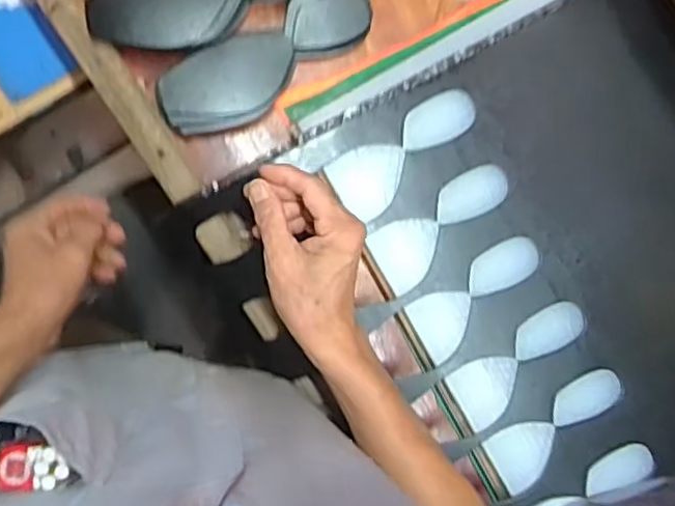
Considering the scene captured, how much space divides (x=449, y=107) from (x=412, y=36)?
8.8 cm

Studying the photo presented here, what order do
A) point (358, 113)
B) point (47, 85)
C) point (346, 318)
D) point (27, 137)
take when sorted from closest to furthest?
point (346, 318)
point (358, 113)
point (47, 85)
point (27, 137)

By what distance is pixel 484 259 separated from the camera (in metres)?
0.602

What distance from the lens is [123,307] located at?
152.3 centimetres

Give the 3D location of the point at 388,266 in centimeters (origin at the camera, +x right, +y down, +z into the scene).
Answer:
(4.5, 1.2, 59.4)

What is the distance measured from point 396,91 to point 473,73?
0.238 feet

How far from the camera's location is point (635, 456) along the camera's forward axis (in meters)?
0.610

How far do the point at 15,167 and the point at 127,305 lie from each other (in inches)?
15.40

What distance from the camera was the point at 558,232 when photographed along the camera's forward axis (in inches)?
23.89

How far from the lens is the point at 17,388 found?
509 mm

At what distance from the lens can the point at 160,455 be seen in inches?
15.37

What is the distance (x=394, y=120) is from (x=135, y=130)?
8.97 inches

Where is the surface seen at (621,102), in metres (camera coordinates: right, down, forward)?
(0.260, -0.138, 0.605)

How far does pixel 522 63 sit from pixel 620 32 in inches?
3.82

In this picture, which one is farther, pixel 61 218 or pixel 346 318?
pixel 61 218

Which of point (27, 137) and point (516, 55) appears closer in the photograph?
point (516, 55)

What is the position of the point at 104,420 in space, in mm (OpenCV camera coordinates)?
(-144, 104, 421)

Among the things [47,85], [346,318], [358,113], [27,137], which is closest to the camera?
[346,318]

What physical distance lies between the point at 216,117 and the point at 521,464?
0.417m

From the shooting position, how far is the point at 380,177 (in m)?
0.591

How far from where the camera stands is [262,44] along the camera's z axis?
596mm

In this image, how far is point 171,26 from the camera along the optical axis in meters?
0.567

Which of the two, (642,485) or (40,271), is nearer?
(40,271)
